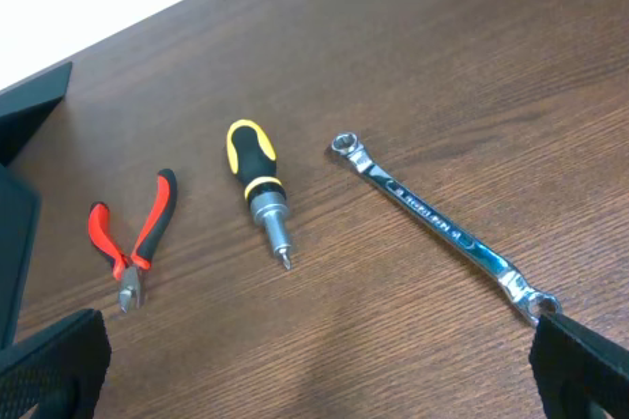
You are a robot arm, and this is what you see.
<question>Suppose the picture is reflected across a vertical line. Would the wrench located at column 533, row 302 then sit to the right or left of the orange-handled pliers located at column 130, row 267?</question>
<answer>left</answer>
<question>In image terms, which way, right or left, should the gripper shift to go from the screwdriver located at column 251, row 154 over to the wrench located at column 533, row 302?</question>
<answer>right</answer>
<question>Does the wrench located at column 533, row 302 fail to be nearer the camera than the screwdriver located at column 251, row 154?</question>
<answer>no</answer>
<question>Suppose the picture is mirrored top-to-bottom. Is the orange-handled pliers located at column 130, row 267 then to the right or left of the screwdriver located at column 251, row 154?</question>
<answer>left</answer>
